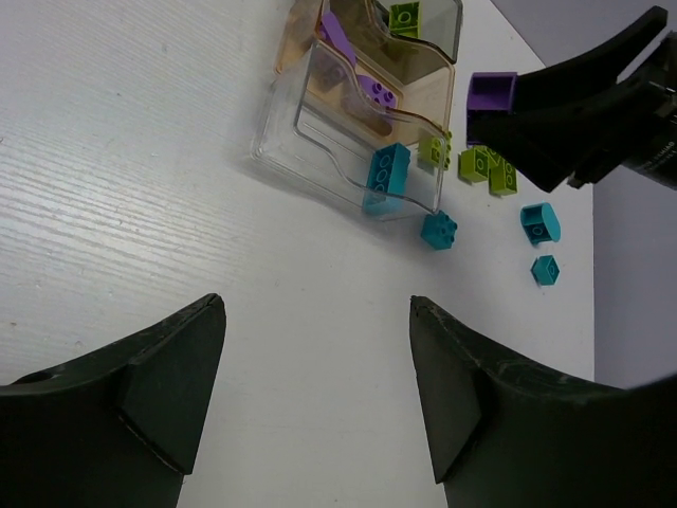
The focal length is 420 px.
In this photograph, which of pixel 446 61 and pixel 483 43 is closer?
pixel 446 61

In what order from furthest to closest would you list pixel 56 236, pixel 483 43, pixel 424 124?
pixel 483 43 → pixel 424 124 → pixel 56 236

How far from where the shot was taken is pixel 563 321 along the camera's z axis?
25.67 inches

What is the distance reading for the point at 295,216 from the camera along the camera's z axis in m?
0.353

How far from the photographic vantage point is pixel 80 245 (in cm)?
25.2

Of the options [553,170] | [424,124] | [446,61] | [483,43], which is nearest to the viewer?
[553,170]

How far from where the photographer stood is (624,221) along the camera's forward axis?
787mm

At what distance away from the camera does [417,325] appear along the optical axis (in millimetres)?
134

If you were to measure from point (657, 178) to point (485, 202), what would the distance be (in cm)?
25.0

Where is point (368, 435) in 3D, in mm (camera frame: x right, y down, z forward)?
(35, 162, 378)

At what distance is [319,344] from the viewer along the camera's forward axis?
0.355 metres

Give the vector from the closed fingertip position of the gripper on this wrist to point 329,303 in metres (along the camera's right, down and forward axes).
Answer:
(0.004, 0.023, 0.217)

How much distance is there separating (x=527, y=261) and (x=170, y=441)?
0.595 metres

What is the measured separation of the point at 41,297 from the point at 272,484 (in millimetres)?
208

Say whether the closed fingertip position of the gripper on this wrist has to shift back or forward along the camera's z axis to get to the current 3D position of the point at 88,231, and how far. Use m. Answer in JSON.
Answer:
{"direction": "forward", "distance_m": 0.106}

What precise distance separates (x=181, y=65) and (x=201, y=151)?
0.065 meters

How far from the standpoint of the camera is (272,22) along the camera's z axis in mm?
358

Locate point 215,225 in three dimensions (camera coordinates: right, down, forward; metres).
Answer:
(-0.085, -0.024, 0.307)

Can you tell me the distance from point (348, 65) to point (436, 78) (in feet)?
0.457

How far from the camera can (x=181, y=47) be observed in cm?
30.4

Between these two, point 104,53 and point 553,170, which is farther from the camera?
point 553,170

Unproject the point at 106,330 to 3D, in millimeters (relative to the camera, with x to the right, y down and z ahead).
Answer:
(-139, 45, 256)

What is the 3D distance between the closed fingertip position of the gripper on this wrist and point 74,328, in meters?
0.178

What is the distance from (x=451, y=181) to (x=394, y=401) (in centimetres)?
26.4

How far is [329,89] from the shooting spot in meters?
0.374

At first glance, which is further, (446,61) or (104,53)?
(446,61)

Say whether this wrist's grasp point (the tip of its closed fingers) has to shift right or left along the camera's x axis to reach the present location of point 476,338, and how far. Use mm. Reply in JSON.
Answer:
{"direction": "right", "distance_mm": 41}
